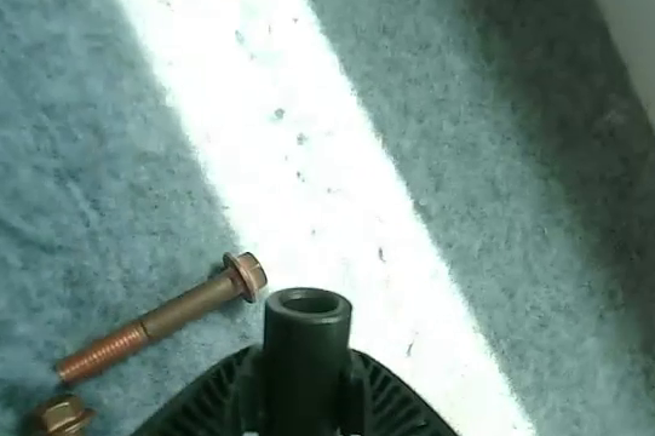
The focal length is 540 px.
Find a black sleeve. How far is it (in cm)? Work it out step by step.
Location: (302, 363)
Edge pixels: (261, 375), (345, 380)
Size in the image = √((345 - 261)² + (380 - 375)²) = 84 px
True size ≈ 1.8 cm
Depth = focal length × true size / size in the image = 540 × 1.8 / 84 = 11.6 cm
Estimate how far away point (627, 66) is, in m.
0.32
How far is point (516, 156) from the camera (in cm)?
27.7
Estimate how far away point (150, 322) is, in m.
0.18
